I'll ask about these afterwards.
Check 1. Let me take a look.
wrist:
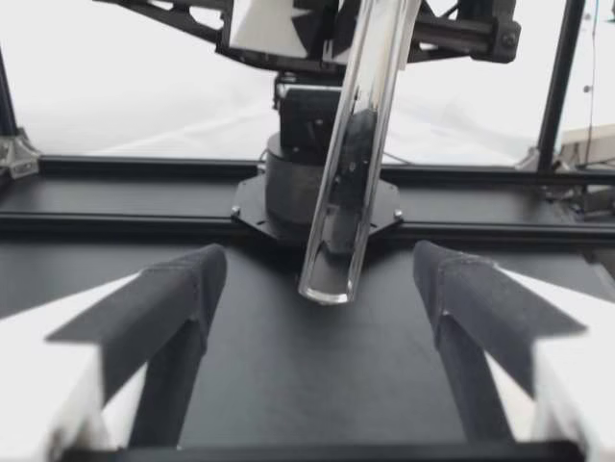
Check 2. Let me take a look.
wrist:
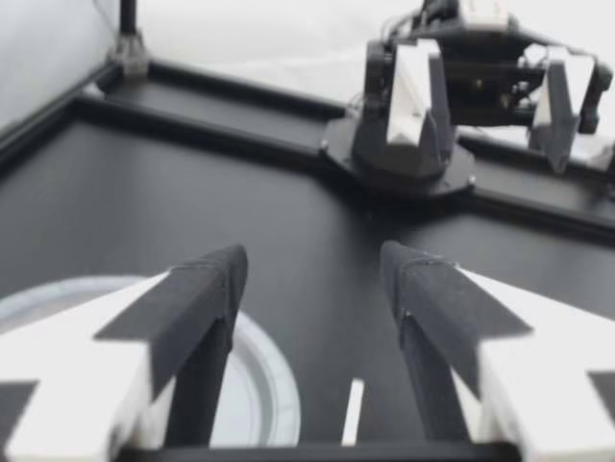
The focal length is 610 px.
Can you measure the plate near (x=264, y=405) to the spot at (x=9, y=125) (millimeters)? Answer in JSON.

{"answer_mm": 465}

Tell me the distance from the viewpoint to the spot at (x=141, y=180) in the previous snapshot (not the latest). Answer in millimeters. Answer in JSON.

{"answer_mm": 819}

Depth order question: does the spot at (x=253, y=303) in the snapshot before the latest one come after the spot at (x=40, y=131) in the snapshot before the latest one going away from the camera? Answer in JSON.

{"answer": false}

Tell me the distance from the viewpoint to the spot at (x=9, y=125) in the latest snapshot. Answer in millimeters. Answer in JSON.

{"answer_mm": 690}

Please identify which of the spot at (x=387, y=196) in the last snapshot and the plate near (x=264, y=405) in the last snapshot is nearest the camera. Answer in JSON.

{"answer": "plate near (x=264, y=405) in the last snapshot"}

